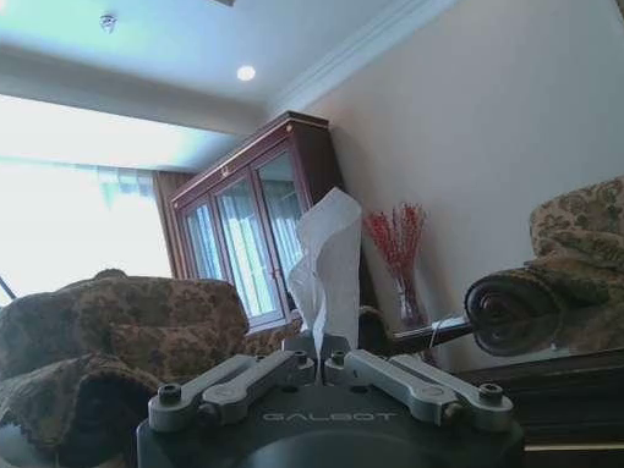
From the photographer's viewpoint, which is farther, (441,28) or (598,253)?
(441,28)

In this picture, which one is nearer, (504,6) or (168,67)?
(504,6)

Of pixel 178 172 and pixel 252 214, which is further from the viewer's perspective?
pixel 178 172

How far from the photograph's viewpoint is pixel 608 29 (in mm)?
2390

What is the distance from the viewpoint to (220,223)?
12.534 feet

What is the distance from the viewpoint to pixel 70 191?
146.07 inches

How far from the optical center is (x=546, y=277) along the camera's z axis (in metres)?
1.78

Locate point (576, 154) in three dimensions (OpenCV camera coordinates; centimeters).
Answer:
(134.4, -40.5, 248.8)

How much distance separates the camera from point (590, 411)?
559 mm

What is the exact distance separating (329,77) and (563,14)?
1560mm

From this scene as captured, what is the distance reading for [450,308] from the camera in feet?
9.60

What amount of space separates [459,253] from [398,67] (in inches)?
50.38

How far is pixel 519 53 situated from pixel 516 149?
53.0cm

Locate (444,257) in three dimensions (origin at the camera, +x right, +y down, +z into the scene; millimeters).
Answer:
(805, 142, 2960)

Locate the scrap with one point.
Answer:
[326,253]

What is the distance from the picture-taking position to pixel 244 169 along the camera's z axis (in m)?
3.58

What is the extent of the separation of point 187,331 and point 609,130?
86.36 inches

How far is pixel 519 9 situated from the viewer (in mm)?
2666
